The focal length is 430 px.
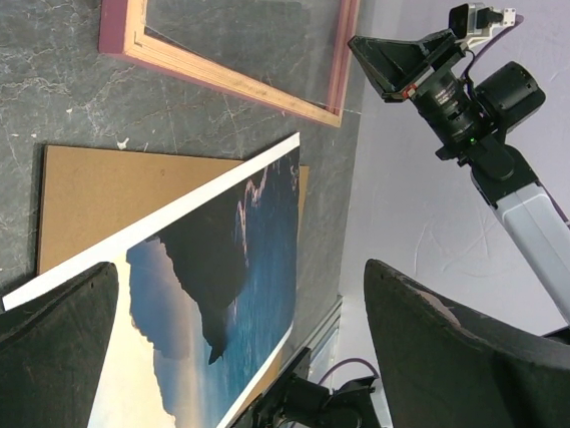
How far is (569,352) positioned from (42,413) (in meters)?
0.103

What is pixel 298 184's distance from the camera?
56.5 cm

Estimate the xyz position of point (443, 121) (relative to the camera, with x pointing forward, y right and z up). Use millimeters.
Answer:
(553, 193, 114)

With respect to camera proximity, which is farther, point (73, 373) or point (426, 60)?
point (426, 60)

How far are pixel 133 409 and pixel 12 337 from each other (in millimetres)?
288

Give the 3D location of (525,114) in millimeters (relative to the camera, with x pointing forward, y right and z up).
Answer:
(539, 283, 118)

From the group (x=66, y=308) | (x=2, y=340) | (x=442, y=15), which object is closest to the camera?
(x=2, y=340)

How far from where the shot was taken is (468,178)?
0.798 meters

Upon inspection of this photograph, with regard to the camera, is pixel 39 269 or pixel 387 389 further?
pixel 39 269

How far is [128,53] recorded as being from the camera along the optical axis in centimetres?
23.9

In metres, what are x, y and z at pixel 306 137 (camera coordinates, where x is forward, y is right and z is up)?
(0.570, 0.026, 0.099)

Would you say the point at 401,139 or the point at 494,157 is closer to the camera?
the point at 494,157

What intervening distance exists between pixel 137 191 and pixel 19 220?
0.281 feet

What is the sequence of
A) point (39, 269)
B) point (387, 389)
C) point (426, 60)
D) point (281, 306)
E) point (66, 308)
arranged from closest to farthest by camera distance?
point (66, 308) < point (387, 389) < point (39, 269) < point (426, 60) < point (281, 306)

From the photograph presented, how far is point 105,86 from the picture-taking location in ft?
0.826

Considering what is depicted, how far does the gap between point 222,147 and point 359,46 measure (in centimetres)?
24.8

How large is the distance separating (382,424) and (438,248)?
1.190 feet

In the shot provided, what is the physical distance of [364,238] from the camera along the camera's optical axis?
88.6cm

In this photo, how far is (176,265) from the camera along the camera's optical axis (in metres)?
0.346

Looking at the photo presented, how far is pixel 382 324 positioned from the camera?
0.130 metres

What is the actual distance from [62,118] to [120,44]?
5.3 cm

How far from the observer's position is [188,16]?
31.0 cm

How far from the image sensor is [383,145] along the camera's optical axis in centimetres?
83.7
